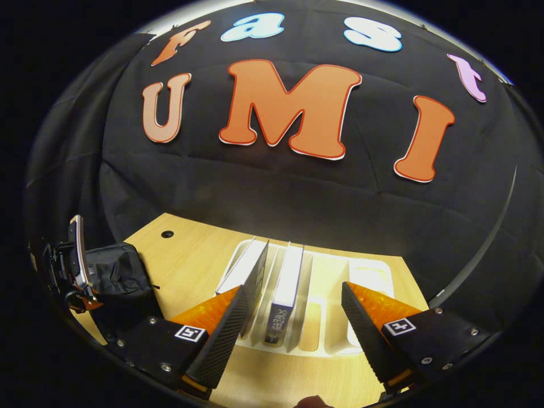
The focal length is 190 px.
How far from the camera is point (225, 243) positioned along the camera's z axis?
63.6 cm

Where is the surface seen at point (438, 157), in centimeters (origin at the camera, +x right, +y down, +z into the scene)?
(49.0, -16.6, 35.5)

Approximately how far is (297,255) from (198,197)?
19.77 inches

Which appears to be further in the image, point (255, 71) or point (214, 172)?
point (214, 172)

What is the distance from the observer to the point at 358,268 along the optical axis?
32.5 cm

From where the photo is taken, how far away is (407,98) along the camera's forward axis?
0.30m

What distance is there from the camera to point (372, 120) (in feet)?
1.21

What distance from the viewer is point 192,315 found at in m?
0.09

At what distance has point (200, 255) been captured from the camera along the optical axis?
558 mm

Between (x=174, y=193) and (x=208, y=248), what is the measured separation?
29.8 cm

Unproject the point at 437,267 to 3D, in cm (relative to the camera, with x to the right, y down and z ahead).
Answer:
(79.6, 35.0, 55.9)

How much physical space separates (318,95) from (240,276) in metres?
0.47

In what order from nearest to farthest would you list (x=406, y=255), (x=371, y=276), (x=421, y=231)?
(x=371, y=276) < (x=421, y=231) < (x=406, y=255)

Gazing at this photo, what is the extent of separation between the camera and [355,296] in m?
0.11

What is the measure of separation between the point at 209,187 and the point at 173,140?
0.24 meters

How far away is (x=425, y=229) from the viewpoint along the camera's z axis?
491 mm

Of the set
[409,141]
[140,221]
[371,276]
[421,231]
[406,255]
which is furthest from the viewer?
[140,221]

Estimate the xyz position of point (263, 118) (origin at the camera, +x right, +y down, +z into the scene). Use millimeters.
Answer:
(-27, -257, 435)

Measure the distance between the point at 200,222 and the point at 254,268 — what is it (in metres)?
0.54

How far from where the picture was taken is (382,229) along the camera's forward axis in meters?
0.54

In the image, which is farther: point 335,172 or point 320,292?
point 335,172

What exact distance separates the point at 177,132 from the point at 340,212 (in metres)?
0.62

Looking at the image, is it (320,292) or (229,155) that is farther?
(229,155)
